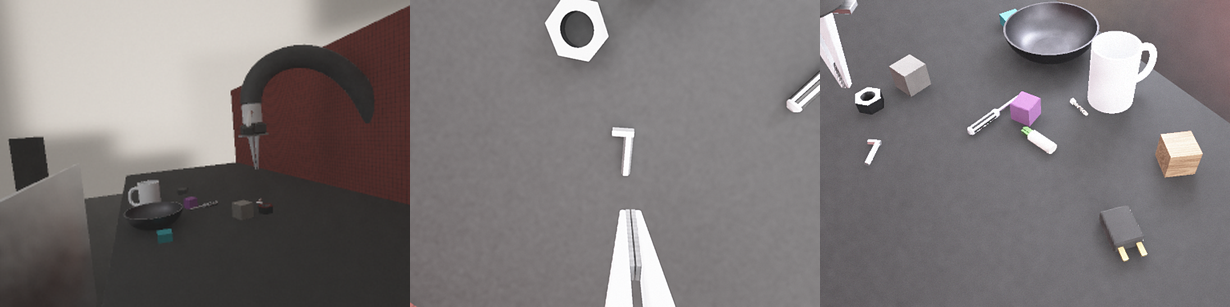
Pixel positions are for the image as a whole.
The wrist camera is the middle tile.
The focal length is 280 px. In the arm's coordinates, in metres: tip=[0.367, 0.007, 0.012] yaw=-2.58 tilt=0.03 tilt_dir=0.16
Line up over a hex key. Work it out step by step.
Hex key: at (626, 147)
Going straight down, the gripper lands at: (625, 139)
Gap right in the picture ~ 0.001 m
Gap up in the picture ~ -0.008 m
Picture right, in the arm's axes = (cos(yaw), sin(yaw)) = (cos(-2.58), sin(-2.58)) = (-0.846, -0.533)
Picture up, in the arm's axes = (-sin(yaw), cos(yaw)) = (0.533, -0.846)
Move = gap right * picture right + gap up * picture up = 0.001 * (-0.846, -0.533) + (-0.008) * (0.533, -0.846) = (-0.005, 0.006) m
Goal = tip + move = (0.367, 0.007) + (-0.005, 0.006) = (0.362, 0.013) m
Length of the move = sqrt((-0.005)**2 + 0.006**2) = 0.008 m
Lined up to begin with (within 0.02 m)? 0.008 < 0.02, so yes
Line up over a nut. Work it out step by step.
Nut: at (560, 31)
Going straight down, the gripper lands at: (625, 139)
Gap right in the picture ~ -0.049 m
Gap up in the picture ~ 0.085 m
Picture right, in the arm's axes = (cos(yaw), sin(yaw)) = (cos(-2.58), sin(-2.58)) = (-0.846, -0.533)
Picture up, in the arm's axes = (-sin(yaw), cos(yaw)) = (0.533, -0.846)
Move = gap right * picture right + gap up * picture up = -0.049 * (-0.846, -0.533) + 0.085 * (0.533, -0.846) = (0.087, -0.046) m
Goal = tip + move = (0.367, 0.007) + (0.087, -0.046) = (0.454, -0.039) m
Length of the move = sqrt(0.087**2 + (-0.046)**2) = 0.098 m
Lined up to begin with (within 0.02 m)? 0.098 >= 0.02, so no
